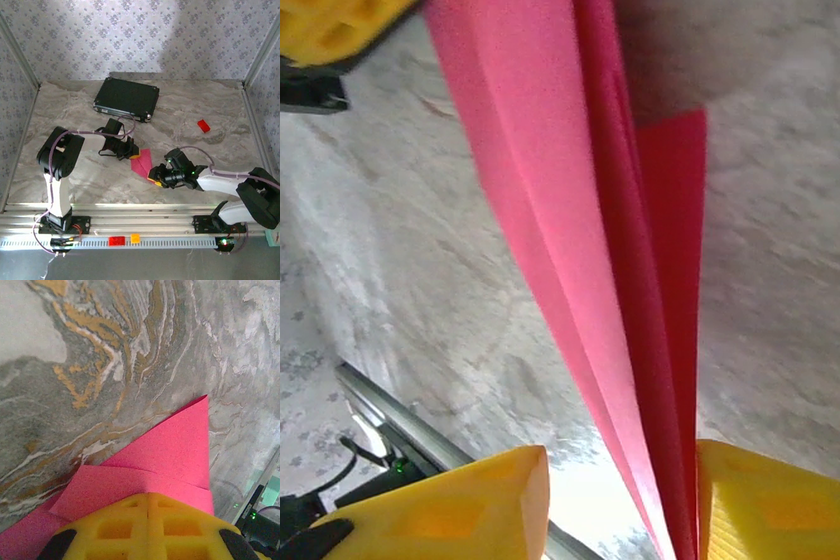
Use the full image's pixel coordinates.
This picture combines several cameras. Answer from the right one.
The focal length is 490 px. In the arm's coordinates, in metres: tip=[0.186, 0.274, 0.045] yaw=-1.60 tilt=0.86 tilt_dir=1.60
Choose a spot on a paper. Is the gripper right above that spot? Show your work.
Paper: at (536, 204)
Spot straight below the gripper: (642, 450)
Error right in the image ≈ -0.043 m
Error up in the image ≈ 0.038 m
Image right, in the arm's axes = (cos(yaw), sin(yaw)) = (cos(-1.60), sin(-1.60)) = (-0.029, -1.000)
Image up, in the arm's axes = (-sin(yaw), cos(yaw)) = (1.000, -0.029)
Move = error right × image right + error up × image up = -0.043 × (-0.029, -1.000) + 0.038 × (1.000, -0.029) = (0.039, 0.042) m
New position = tip + move = (0.186, 0.274) + (0.039, 0.042) = (0.225, 0.316) m
Length of the move = √(0.039² + 0.042²) = 0.057 m
Lined up (within 0.02 m)? 0.057 ≥ 0.02, so no
